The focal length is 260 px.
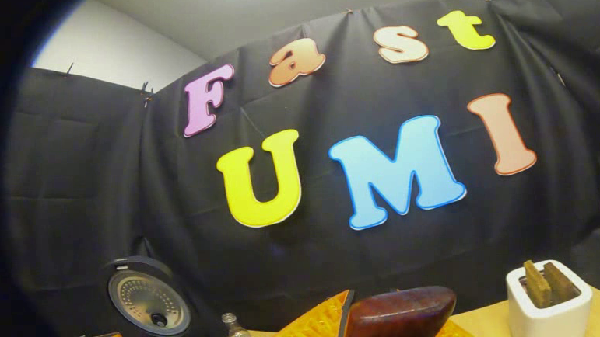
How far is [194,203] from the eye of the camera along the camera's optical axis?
2.837 feet

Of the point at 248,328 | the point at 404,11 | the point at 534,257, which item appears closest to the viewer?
the point at 534,257

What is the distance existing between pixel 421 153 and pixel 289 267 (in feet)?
1.816

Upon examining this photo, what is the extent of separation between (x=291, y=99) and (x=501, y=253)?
881 mm

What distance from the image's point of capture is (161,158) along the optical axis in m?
0.944

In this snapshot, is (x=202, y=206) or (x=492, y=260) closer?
(x=492, y=260)

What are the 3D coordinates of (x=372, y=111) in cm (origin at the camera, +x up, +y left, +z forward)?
(20.6, -21.7, 73.5)

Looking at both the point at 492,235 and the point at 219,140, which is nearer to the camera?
the point at 492,235

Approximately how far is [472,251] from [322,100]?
71.0 cm

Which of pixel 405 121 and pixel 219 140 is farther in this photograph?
pixel 219 140

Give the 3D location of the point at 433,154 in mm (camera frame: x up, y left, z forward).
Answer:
(50, -376, 637)

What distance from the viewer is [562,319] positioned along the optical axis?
0.128 metres

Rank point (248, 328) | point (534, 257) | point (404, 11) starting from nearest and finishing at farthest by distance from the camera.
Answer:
1. point (534, 257)
2. point (248, 328)
3. point (404, 11)

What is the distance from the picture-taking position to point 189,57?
208.8cm

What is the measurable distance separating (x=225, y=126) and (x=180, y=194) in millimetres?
336

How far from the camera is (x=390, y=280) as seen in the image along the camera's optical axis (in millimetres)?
597

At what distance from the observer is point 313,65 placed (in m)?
0.856

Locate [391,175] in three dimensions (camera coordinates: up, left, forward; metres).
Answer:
(-0.022, -0.254, 0.663)

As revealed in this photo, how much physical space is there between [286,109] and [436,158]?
517 millimetres

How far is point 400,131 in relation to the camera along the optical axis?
2.258 ft

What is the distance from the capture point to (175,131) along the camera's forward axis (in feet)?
3.235

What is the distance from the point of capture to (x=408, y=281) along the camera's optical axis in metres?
0.578

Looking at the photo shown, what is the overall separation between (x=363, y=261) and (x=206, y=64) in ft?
3.831
